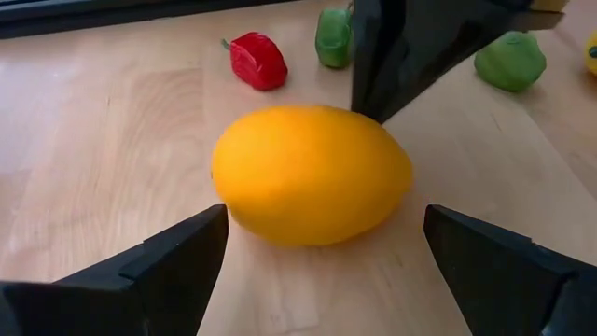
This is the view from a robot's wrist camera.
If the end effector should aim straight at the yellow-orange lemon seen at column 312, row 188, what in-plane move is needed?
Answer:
Move 0.6 cm left and 1.9 cm up to align with the yellow-orange lemon seen at column 312, row 188.
